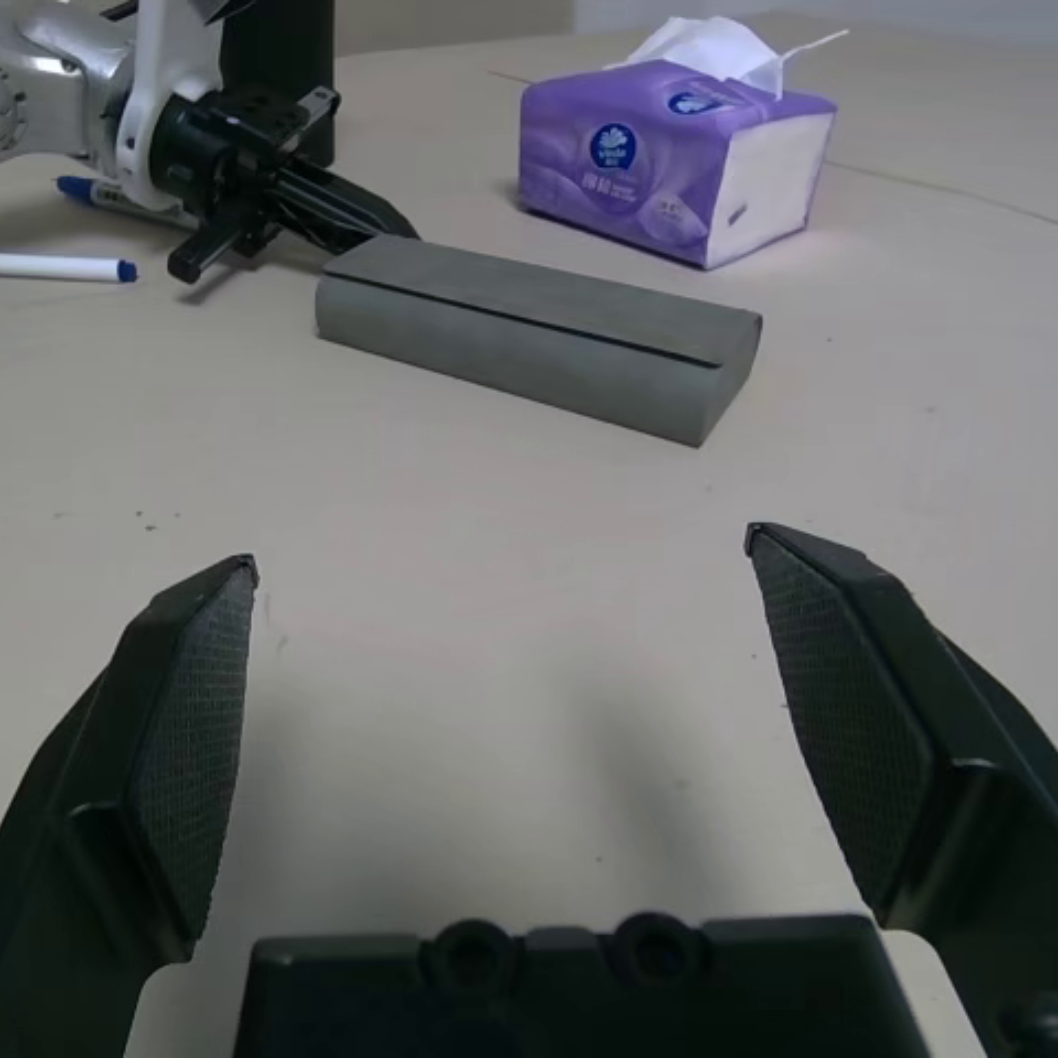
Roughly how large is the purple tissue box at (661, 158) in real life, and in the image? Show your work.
Actual size ≈ 14.8 cm
Edge pixels: (523, 126), (812, 194)
Size in the image = √((812 - 523)² + (194 - 126)²) = 297 px
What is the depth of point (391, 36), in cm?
119.9
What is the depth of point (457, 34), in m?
1.242
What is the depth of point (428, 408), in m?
0.295
